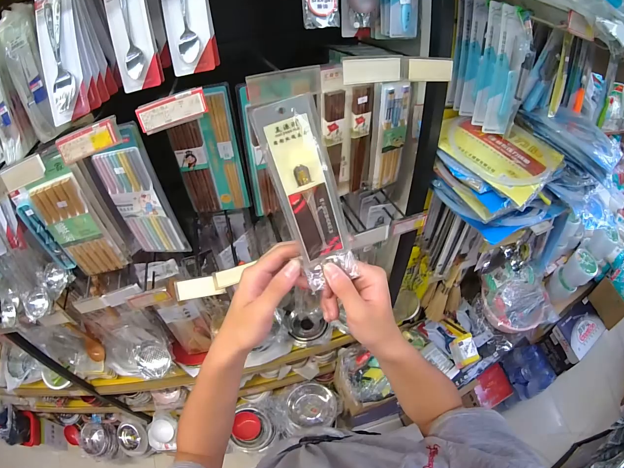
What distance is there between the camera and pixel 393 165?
65.3cm

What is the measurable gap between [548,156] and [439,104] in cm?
29.4

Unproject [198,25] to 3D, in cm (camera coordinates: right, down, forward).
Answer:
(-14.5, -27.1, 30.4)

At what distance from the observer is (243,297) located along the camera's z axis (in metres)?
0.305

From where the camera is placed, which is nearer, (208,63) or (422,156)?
(208,63)

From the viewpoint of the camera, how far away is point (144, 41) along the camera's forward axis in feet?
0.945

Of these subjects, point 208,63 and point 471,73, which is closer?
point 208,63

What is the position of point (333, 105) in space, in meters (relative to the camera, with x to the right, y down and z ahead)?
(0.038, -0.221, 0.491)

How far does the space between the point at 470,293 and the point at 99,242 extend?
1.341 meters

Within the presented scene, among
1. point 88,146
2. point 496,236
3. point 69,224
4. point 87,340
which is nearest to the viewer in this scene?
point 88,146

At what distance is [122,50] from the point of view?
0.287m

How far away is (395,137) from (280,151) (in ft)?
1.301

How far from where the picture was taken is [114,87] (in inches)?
13.30

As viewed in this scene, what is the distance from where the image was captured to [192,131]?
0.511 metres

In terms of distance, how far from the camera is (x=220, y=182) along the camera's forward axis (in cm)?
62.6

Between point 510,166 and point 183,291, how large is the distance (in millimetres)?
683

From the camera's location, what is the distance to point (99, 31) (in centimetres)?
27.7

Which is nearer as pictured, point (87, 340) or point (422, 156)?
point (422, 156)

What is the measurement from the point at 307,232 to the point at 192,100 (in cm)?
22.5

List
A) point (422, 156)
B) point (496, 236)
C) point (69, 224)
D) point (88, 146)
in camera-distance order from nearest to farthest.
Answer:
point (88, 146), point (69, 224), point (496, 236), point (422, 156)

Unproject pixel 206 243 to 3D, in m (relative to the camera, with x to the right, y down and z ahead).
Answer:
(-0.280, 0.026, 0.773)

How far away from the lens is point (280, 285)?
29.3 centimetres

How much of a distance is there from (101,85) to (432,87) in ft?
1.767
